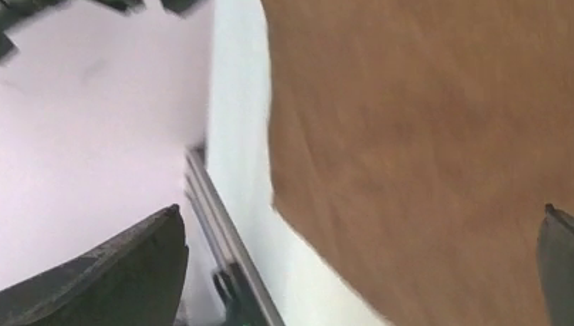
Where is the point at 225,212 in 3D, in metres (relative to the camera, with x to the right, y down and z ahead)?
(-0.067, 0.056, 0.717)

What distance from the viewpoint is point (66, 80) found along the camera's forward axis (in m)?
0.743

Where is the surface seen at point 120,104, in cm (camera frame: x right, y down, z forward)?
(-20.1, -7.2, 78.2)

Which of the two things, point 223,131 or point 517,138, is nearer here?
point 517,138

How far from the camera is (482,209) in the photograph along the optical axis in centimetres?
27.7

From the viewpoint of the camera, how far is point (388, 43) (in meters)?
0.338

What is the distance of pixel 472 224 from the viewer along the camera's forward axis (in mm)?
286

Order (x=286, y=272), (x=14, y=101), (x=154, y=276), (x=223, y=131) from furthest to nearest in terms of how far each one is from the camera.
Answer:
(x=14, y=101) > (x=223, y=131) > (x=286, y=272) > (x=154, y=276)

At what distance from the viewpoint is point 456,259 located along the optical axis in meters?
0.301

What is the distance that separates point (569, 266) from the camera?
0.119 meters

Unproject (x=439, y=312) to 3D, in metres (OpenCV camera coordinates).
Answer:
(0.082, 0.080, 0.321)

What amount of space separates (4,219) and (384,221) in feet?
1.993

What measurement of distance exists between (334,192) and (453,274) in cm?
14.0

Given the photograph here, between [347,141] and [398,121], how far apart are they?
0.069m

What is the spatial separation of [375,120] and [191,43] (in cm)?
45.8

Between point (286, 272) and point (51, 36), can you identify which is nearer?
point (286, 272)

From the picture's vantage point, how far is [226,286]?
665mm

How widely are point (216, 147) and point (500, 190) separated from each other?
478mm

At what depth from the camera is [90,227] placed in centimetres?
86.6

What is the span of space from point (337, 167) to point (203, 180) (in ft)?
1.259

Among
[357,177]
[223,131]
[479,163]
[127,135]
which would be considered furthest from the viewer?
[127,135]

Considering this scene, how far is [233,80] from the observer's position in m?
0.628

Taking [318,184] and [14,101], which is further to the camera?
[14,101]
